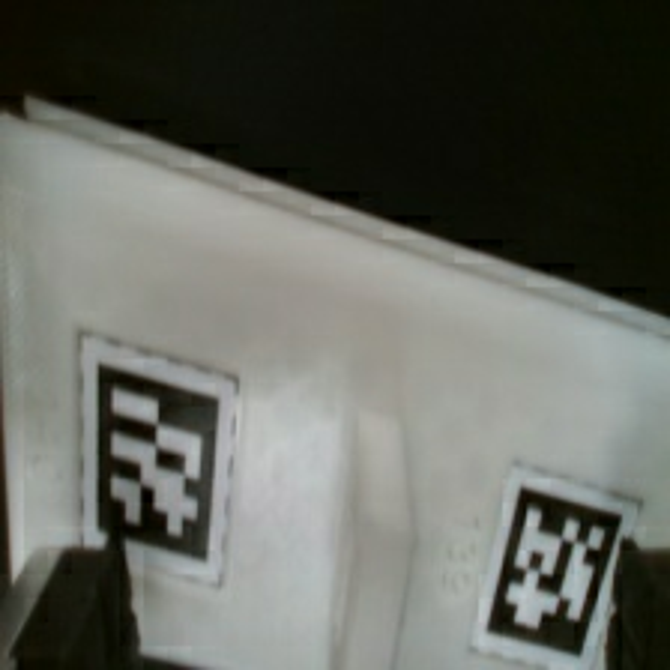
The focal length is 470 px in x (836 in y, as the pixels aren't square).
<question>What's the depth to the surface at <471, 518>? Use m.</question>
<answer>0.086 meters</answer>
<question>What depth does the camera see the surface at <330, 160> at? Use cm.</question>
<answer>8.2 centimeters</answer>
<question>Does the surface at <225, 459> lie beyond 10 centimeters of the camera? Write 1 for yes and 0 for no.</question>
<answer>0</answer>
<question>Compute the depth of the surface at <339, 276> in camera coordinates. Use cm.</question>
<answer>7.6 centimeters</answer>
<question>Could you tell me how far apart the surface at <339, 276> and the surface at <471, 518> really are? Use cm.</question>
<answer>3.5 centimeters</answer>
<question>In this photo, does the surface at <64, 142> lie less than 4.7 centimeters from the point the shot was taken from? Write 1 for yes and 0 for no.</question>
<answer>0</answer>
